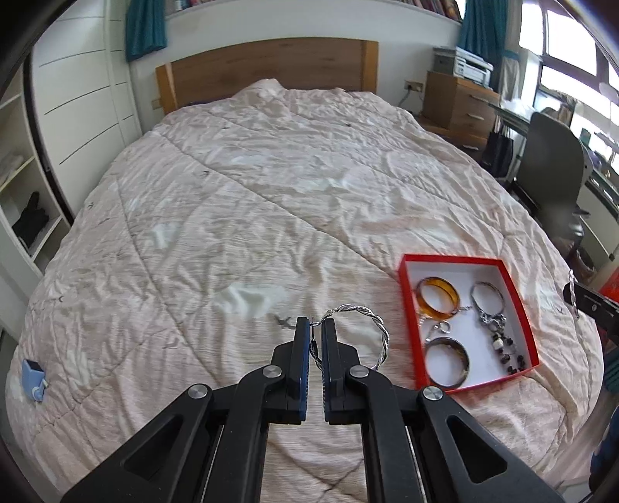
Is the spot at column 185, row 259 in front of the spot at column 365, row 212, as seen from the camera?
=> yes
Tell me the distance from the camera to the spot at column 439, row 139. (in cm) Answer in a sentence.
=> I'd estimate 75.3 cm.
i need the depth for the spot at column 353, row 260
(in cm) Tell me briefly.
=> Roughly 37.1 cm.
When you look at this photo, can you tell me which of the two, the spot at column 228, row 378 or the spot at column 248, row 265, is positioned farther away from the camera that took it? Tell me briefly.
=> Looks like the spot at column 248, row 265.
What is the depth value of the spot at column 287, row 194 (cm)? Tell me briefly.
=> 49.6 cm, roughly.
